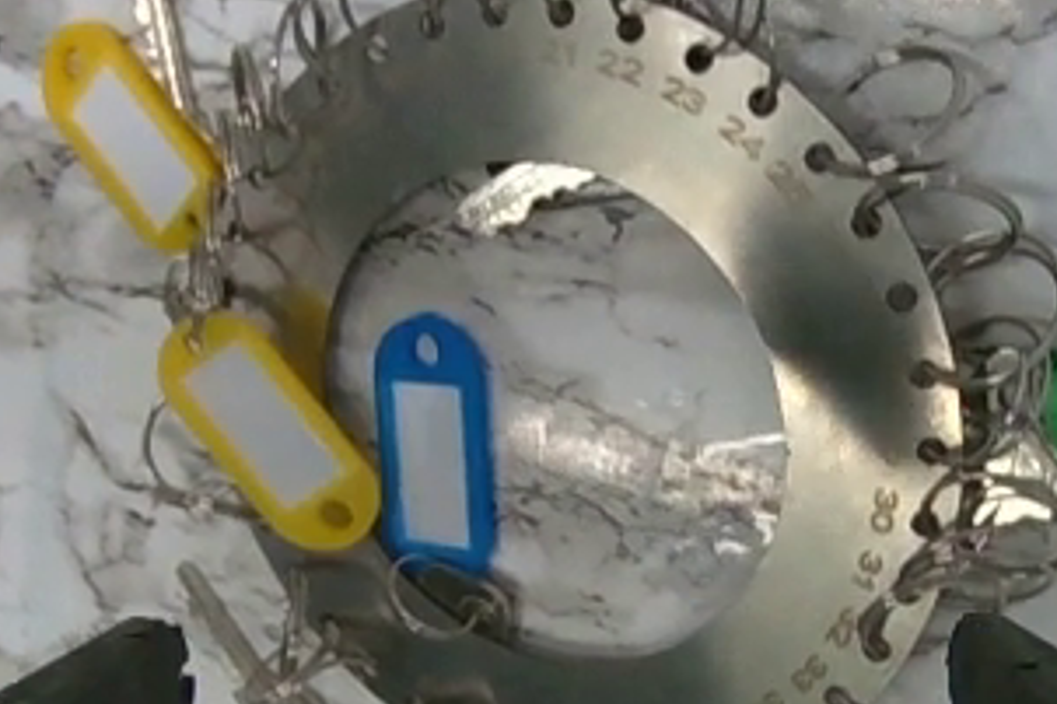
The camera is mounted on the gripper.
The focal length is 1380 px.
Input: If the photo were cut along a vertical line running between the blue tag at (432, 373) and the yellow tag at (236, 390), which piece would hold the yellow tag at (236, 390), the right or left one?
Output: left
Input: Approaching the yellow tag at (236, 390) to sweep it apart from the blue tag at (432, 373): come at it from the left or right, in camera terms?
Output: right
